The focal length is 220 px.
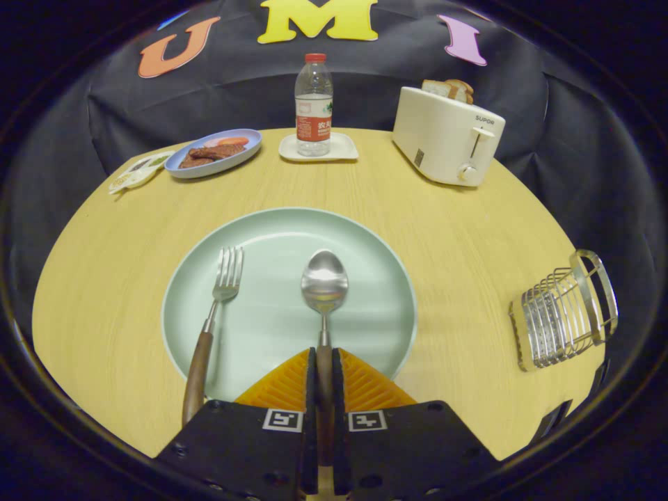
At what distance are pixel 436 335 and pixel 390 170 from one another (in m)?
0.304

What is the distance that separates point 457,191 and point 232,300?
1.231ft

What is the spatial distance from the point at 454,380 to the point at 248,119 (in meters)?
0.803

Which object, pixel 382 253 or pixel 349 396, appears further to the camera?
pixel 382 253

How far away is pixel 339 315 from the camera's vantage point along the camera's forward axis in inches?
6.98

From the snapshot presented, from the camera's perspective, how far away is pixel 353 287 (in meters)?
0.194

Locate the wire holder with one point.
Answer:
[563, 310]

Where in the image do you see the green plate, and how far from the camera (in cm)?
(378, 278), 19.6 cm

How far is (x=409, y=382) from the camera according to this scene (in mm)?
142

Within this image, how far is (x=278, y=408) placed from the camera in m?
0.070

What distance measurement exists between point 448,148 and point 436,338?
292 mm

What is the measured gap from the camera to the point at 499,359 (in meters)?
0.147

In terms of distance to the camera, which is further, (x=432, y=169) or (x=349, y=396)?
(x=432, y=169)

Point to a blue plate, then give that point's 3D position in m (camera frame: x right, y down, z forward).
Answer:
(214,154), at (-0.218, -0.204, 0.334)

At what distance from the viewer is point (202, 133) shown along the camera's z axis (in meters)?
0.542

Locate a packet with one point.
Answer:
[140,171]

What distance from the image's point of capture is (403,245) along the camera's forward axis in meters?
0.240

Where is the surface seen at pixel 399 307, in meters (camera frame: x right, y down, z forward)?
(0.054, 0.054, 0.174)

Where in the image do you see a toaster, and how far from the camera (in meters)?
[447, 133], 0.249 meters

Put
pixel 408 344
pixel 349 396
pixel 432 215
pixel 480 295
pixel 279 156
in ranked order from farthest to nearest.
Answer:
pixel 279 156 > pixel 432 215 > pixel 480 295 > pixel 408 344 > pixel 349 396

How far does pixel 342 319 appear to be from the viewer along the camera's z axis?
0.573ft

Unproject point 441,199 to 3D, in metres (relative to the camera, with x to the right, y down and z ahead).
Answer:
(0.165, -0.090, 0.308)

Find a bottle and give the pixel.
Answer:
[314, 104]
